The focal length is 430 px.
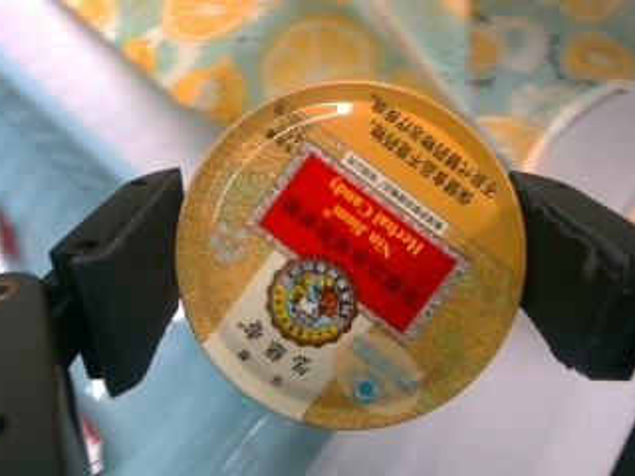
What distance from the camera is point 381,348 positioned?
3.11 inches

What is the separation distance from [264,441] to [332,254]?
0.460ft

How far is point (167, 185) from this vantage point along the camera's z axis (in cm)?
8.7

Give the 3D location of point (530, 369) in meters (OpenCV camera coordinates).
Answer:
(0.104, 0.065, 0.211)

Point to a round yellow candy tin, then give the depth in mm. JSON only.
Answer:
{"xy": [350, 254], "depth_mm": 78}

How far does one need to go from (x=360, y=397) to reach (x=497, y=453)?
0.506 feet

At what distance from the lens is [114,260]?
65 mm

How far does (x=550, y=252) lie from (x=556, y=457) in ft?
0.559

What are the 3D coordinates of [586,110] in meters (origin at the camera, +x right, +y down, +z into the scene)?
(0.165, -0.079, 0.264)

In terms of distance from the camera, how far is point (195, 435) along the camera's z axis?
18.0 centimetres

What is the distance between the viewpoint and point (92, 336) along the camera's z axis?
68 mm

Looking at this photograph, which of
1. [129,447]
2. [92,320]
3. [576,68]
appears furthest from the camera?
[576,68]

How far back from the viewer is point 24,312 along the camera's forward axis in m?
0.060

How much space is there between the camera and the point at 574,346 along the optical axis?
0.073m

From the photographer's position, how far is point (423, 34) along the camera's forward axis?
0.162m

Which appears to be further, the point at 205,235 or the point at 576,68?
the point at 576,68

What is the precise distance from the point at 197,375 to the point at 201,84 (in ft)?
0.427

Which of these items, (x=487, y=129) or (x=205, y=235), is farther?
(x=487, y=129)
